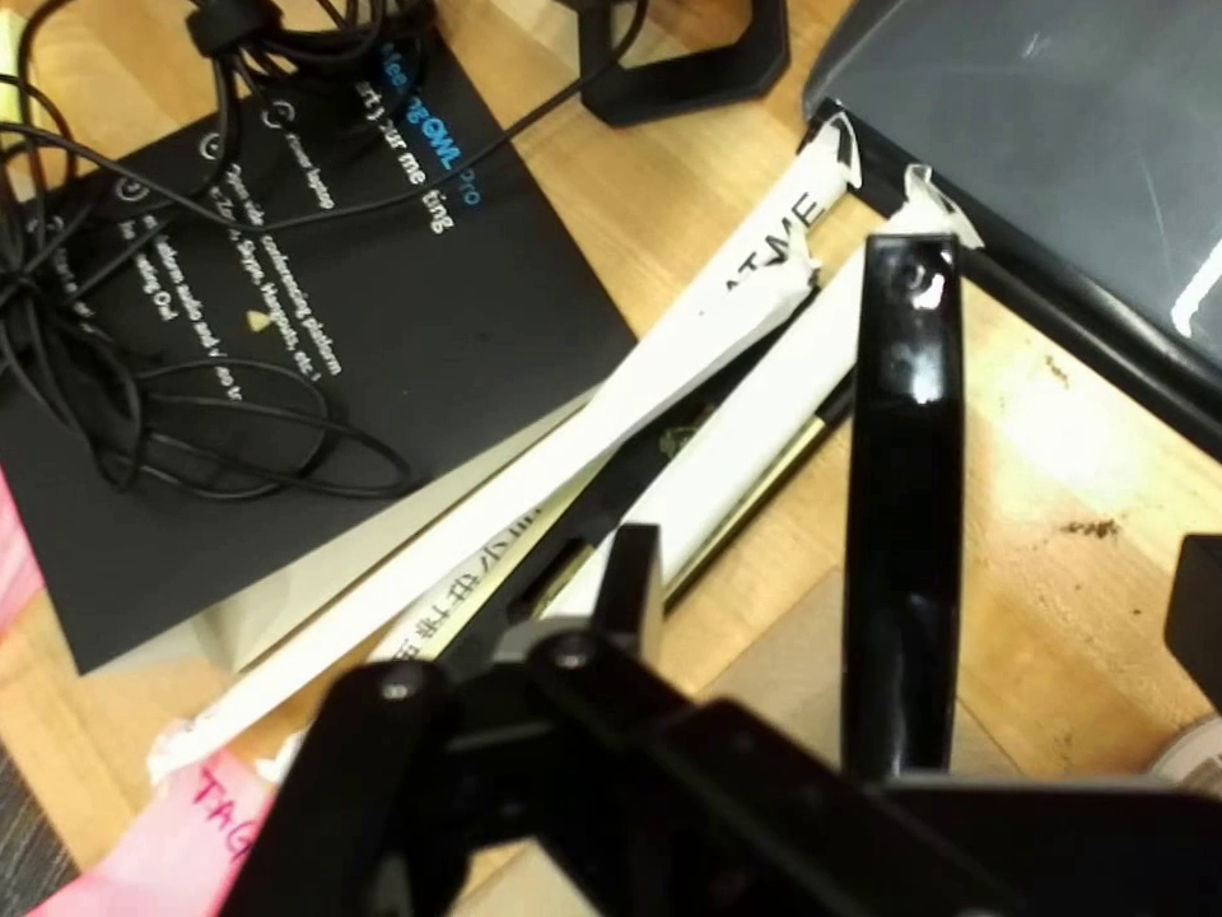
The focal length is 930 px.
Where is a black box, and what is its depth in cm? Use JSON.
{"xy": [379, 293], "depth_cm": 27.8}
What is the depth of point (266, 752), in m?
0.288
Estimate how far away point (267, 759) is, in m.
0.286
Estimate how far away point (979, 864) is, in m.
0.078
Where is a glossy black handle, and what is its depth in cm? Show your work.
Location: (905, 484)
Edges: (846, 504), (962, 508)
Apparent span = √((962 - 846)² + (508 - 504)²) = 116 px
Actual span ≈ 2.1 cm
Distance from the camera = focal length × actual span / apparent span = 930 × 2.1 / 116 = 16.8 cm
